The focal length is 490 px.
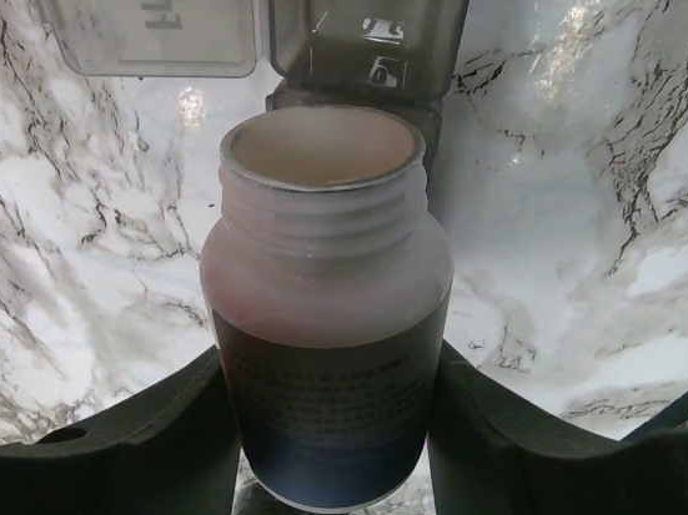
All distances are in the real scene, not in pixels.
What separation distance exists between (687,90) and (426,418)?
0.320ft

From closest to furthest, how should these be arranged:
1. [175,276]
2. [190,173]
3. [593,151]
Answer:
1. [593,151]
2. [190,173]
3. [175,276]

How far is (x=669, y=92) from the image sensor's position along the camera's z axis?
113 millimetres

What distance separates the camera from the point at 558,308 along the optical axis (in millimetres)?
169

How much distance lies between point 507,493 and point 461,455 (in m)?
0.025

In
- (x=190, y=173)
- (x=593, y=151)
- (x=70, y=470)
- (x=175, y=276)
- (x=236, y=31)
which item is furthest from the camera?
(x=175, y=276)

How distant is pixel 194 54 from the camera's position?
10.4cm

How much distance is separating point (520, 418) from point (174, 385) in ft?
0.213

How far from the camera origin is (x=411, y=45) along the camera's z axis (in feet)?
0.373

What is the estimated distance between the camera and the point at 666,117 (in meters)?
0.117

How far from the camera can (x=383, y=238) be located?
0.259 feet

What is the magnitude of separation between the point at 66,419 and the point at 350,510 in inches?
11.17

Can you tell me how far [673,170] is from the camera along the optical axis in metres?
0.126

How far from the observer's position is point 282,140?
8.9 centimetres

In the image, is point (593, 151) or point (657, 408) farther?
point (657, 408)

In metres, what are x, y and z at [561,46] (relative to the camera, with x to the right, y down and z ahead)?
(0.050, -0.048, 0.111)

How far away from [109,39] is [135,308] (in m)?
0.144

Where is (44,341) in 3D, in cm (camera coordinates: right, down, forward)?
(-15.6, 4.4, 25.5)

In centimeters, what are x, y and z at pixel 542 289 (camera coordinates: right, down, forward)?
(6.8, 1.1, 16.4)

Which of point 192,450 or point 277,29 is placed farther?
point 277,29

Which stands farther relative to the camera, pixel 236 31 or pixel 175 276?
pixel 175 276

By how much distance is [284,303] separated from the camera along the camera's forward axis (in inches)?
3.16

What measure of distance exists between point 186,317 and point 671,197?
0.604 ft
